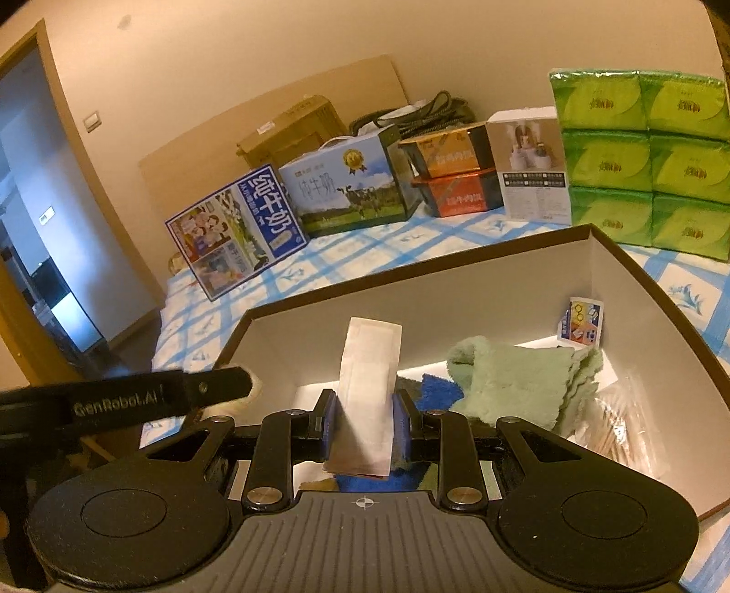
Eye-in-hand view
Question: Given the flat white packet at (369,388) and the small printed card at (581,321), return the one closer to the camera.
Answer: the flat white packet

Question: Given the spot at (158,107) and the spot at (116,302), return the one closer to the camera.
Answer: the spot at (158,107)

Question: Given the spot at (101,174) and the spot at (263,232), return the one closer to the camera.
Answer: the spot at (263,232)

